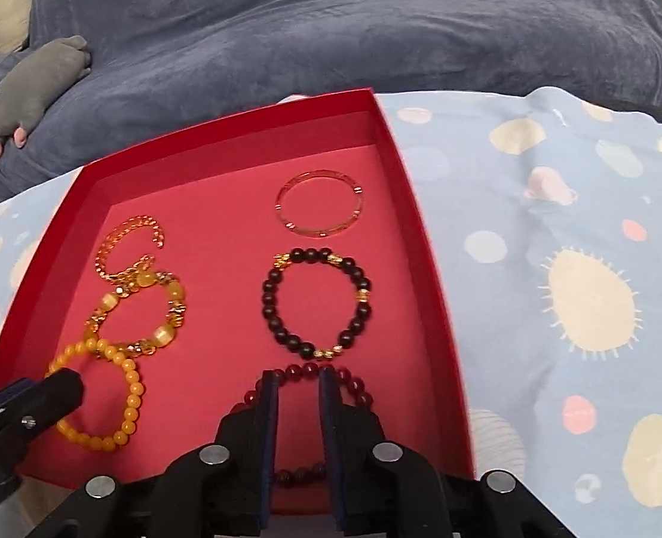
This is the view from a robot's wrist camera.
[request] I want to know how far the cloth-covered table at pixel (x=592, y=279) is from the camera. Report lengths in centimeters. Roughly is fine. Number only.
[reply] 17
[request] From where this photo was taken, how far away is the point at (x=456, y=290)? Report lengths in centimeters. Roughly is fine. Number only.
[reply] 18
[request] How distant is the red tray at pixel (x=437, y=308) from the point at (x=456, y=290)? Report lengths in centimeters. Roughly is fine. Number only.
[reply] 6
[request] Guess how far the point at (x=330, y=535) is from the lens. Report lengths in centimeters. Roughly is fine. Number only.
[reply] 12
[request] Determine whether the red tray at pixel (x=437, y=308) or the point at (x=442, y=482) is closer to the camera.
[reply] point at (x=442, y=482)
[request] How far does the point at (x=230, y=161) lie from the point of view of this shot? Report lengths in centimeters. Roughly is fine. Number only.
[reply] 27
